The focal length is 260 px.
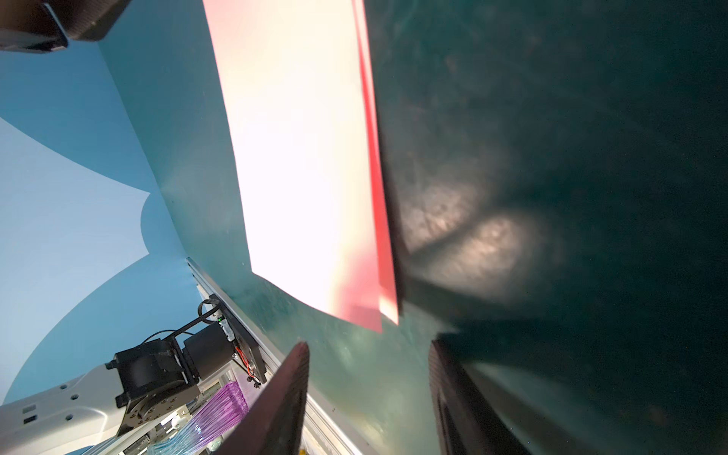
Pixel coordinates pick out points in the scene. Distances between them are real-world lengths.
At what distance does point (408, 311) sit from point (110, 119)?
0.693m

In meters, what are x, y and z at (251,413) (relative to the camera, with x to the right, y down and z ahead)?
(-0.029, 0.048, 0.064)

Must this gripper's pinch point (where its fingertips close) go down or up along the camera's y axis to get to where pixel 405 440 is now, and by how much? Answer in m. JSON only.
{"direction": "down", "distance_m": 0.064}

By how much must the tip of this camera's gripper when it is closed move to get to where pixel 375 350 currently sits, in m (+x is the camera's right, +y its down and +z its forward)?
(0.006, 0.014, 0.032)

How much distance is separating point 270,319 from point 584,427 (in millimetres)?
242

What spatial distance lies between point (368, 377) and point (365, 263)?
0.076 meters

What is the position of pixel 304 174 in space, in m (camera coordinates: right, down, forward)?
(-0.027, -0.015, 0.113)

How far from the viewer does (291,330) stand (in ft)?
0.699

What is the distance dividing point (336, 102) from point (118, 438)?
0.451 m

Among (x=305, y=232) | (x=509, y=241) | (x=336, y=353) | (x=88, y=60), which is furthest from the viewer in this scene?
(x=88, y=60)

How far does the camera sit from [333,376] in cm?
18.0

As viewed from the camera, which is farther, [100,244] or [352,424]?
[100,244]

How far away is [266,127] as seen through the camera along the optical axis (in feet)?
0.392

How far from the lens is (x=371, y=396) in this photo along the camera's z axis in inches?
5.82

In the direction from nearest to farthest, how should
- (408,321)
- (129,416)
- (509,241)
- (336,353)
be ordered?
(509,241), (408,321), (336,353), (129,416)

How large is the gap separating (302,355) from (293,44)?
0.098 meters

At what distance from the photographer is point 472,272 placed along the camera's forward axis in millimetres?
73

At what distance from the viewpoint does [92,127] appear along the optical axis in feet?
1.604

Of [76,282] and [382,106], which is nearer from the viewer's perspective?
[382,106]

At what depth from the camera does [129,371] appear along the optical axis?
0.319 meters

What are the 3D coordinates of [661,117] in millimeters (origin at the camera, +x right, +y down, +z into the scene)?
(46, -14, 40)

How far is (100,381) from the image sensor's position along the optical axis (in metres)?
0.298

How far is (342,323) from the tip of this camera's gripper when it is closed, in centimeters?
5.0

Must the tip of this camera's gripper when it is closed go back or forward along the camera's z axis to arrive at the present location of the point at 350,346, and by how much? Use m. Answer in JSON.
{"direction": "forward", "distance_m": 0.050}

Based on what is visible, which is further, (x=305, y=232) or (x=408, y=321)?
(x=305, y=232)

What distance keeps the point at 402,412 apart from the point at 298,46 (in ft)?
0.520

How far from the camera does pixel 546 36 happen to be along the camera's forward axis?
0.046 meters
